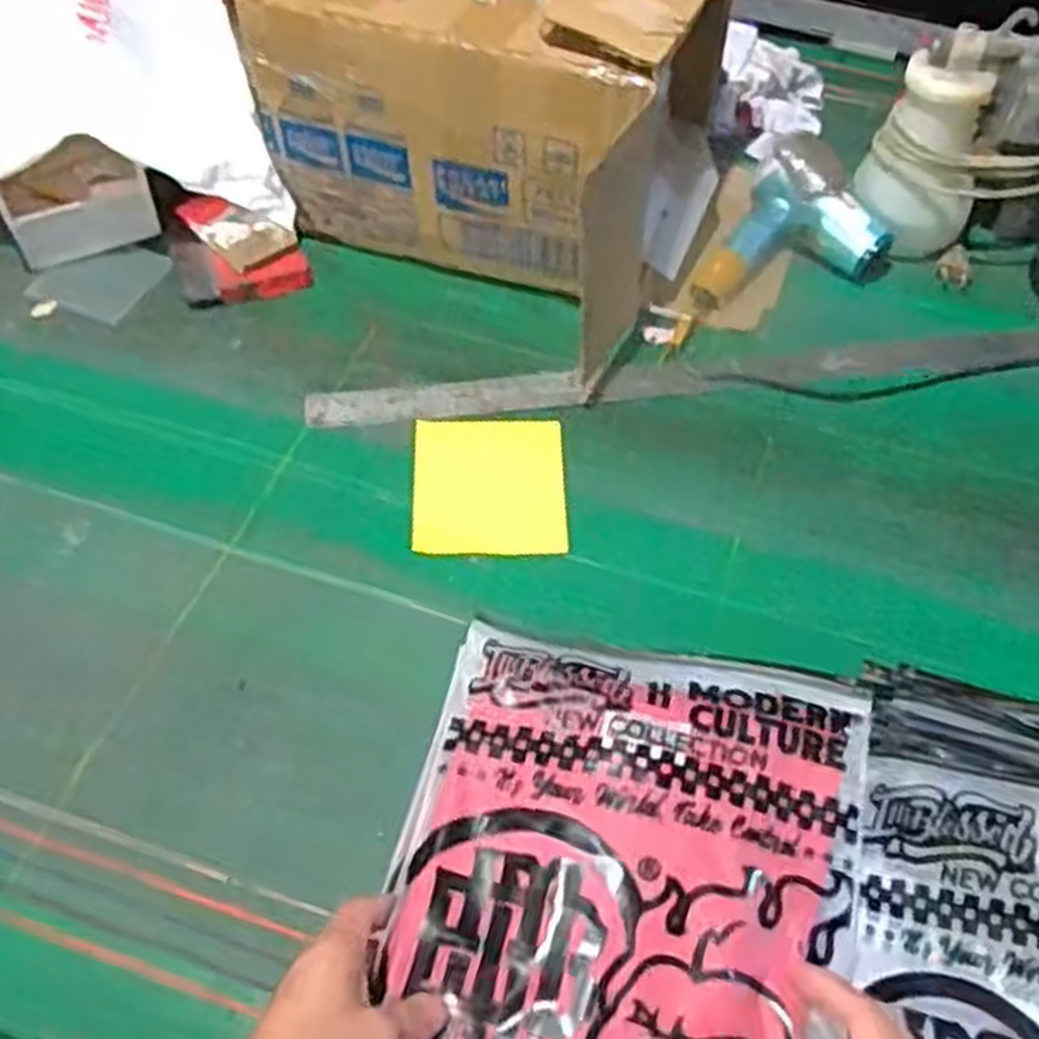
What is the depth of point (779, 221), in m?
0.900
